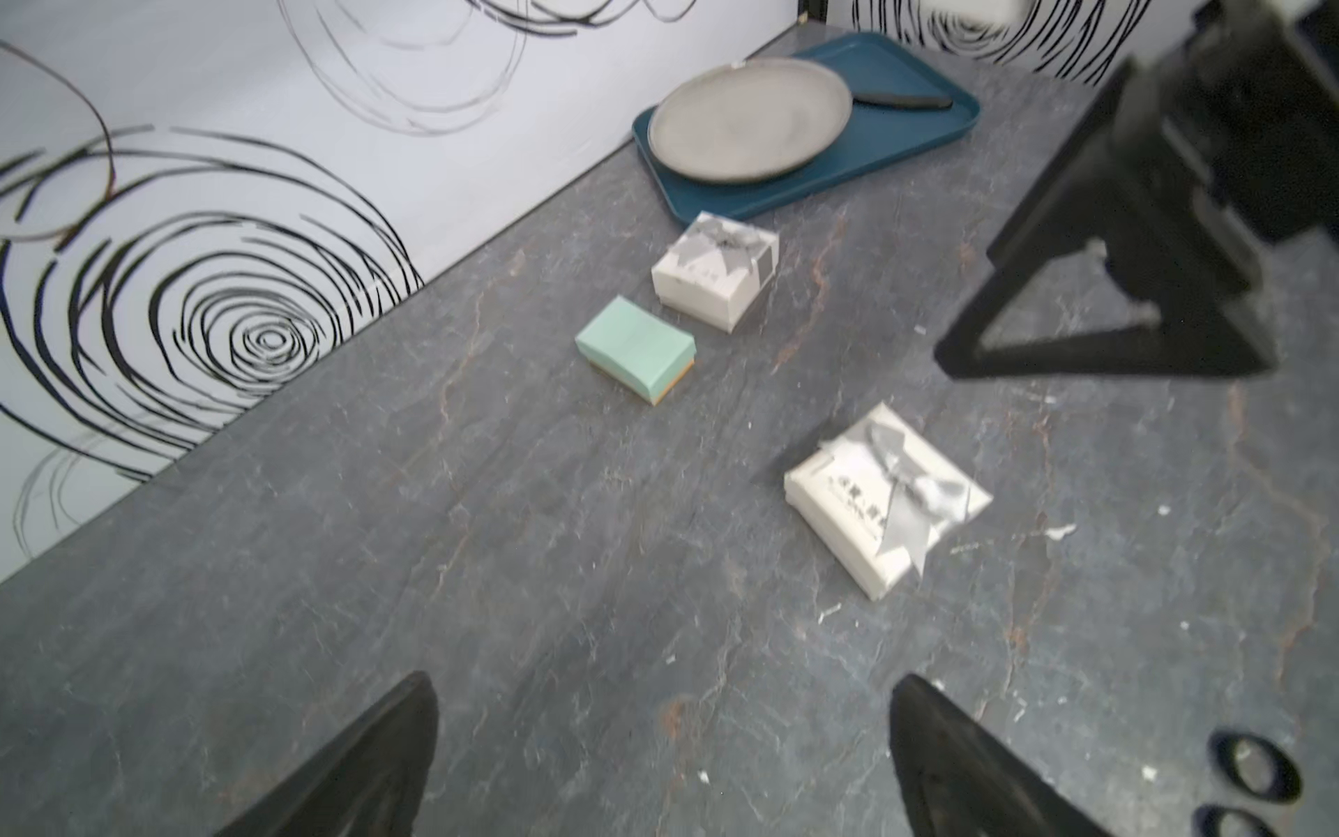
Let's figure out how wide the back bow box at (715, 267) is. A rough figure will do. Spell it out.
Eight centimetres
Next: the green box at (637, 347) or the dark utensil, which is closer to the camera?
The green box
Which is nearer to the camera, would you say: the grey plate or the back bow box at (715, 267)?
The back bow box
